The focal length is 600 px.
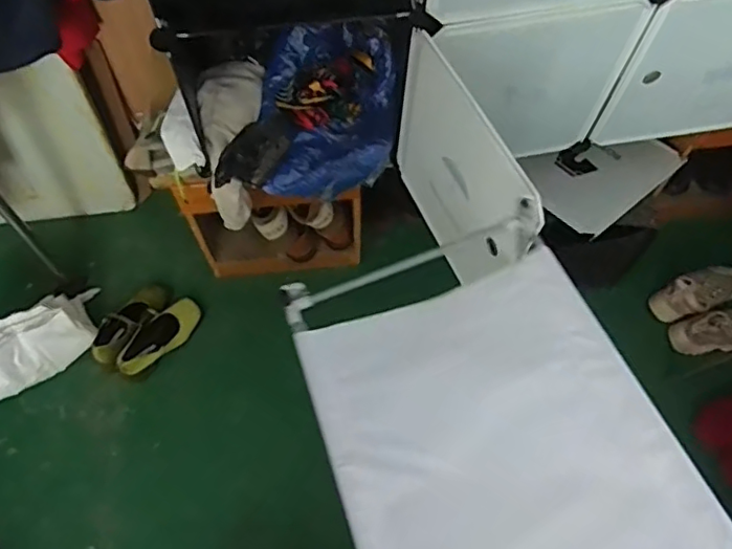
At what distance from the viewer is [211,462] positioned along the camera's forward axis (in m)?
1.41

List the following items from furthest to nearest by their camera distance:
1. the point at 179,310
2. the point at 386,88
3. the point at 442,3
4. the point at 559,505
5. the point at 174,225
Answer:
the point at 174,225
the point at 179,310
the point at 386,88
the point at 442,3
the point at 559,505

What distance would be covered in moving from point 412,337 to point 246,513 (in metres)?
0.94

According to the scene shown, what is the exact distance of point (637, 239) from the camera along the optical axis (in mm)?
1470

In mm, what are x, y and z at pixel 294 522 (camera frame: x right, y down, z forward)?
(-158, 546, 1317)

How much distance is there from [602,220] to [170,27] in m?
0.98

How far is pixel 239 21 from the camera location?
0.83 meters

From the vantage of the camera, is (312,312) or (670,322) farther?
(670,322)

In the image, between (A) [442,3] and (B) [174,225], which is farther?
(B) [174,225]

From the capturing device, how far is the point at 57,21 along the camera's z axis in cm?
114.6

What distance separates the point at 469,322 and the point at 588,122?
70.2 cm

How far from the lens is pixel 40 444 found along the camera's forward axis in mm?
1391

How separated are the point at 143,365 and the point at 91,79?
730 mm

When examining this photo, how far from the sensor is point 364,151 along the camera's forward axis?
1.09 metres

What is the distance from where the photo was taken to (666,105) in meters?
1.14

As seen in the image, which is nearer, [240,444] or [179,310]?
[240,444]

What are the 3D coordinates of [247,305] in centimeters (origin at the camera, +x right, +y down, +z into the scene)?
(-30.5, 7.9, 153.2)

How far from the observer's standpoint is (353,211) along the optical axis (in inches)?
58.26

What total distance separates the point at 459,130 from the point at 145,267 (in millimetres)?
1202

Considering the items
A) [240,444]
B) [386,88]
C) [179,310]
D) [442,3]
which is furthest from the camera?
[179,310]

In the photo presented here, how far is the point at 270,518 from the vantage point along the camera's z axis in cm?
133.7

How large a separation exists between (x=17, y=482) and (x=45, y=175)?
0.80 meters

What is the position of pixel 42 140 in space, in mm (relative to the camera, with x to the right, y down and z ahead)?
(-844, -348, 1538)
